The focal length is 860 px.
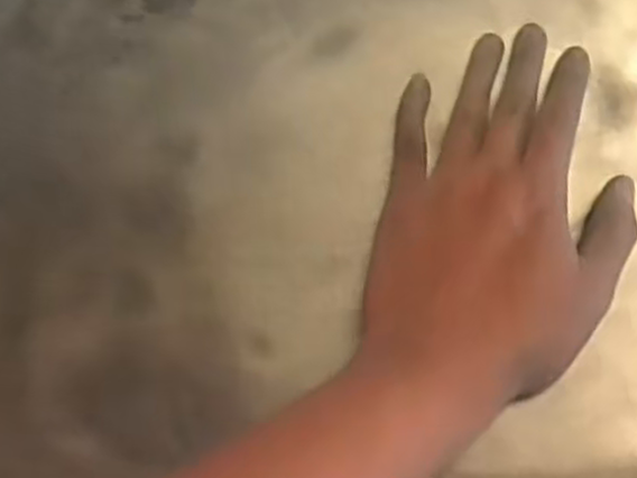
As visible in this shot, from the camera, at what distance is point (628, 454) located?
1.229ft

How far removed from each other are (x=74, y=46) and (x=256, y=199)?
0.14m

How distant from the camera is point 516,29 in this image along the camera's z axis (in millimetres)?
440

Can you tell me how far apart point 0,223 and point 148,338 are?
0.10m

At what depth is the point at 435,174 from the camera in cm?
40.7

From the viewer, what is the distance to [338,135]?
17.30 inches

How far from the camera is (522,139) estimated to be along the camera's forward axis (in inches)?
15.83

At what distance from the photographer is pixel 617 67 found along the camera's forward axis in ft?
1.41

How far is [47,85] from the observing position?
475 mm

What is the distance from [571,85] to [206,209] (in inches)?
7.74

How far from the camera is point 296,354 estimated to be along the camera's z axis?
16.83 inches

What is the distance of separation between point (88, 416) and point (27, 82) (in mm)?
182

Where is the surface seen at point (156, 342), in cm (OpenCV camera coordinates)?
(-8.0, 5.0, 44.5)

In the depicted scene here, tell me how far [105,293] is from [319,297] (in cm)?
11.2

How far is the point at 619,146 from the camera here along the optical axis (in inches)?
16.56

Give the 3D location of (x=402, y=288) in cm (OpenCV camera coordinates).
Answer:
(3.6, 2.0, 36.8)

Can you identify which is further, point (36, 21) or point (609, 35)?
point (36, 21)

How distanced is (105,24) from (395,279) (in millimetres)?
229

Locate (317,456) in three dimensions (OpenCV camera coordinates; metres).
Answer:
(0.001, 0.073, 0.305)
